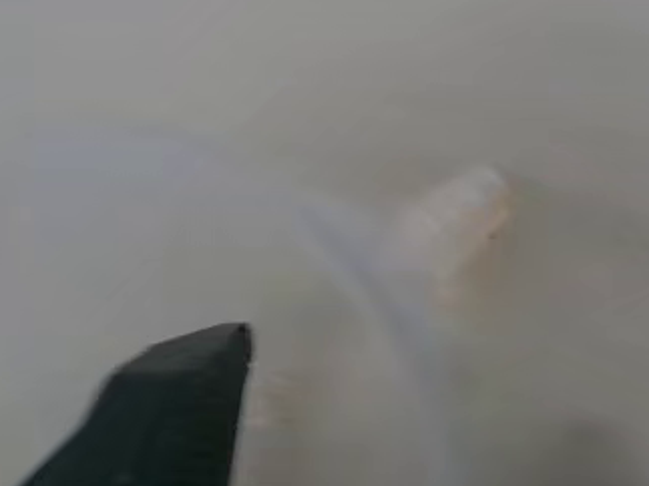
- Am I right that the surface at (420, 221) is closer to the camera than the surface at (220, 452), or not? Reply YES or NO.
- NO.
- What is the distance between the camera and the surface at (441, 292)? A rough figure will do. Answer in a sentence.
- Looking through the camera, the surface at (441, 292) is about 5 inches away.
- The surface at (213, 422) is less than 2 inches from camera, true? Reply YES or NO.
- NO.
